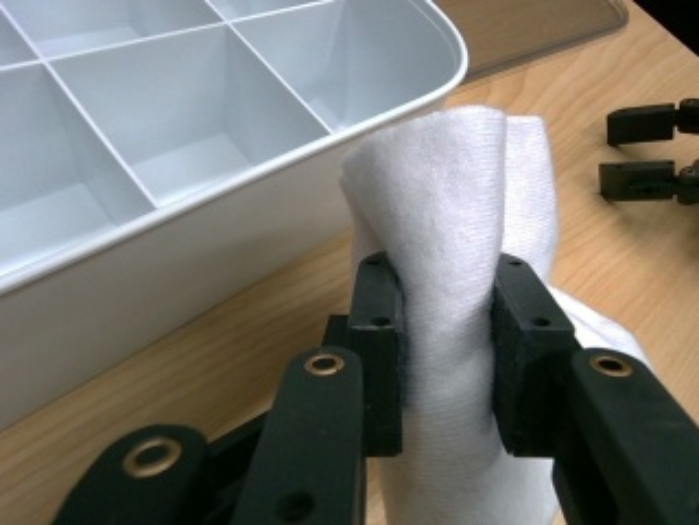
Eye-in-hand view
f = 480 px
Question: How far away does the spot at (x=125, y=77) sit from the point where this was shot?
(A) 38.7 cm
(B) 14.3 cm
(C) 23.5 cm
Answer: C

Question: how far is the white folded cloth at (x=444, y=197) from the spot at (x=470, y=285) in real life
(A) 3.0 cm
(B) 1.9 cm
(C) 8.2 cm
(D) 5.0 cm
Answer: B

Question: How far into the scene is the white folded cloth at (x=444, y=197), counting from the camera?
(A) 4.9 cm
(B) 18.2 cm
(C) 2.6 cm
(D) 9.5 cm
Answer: D

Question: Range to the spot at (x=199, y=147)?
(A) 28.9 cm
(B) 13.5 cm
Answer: A

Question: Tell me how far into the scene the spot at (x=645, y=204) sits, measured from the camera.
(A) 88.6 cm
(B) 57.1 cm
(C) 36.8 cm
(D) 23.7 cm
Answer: C

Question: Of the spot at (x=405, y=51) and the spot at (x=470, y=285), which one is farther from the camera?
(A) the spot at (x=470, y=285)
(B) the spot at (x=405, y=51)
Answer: B

